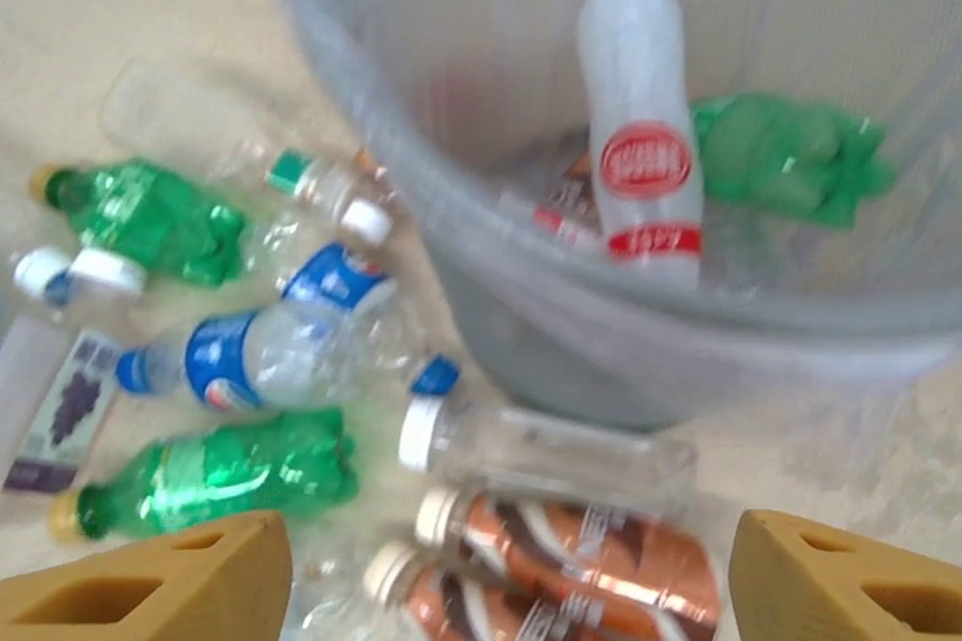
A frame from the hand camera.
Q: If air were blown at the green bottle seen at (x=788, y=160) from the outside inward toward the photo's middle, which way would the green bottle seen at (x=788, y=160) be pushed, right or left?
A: left
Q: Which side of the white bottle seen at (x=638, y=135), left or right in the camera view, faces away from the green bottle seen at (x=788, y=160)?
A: left
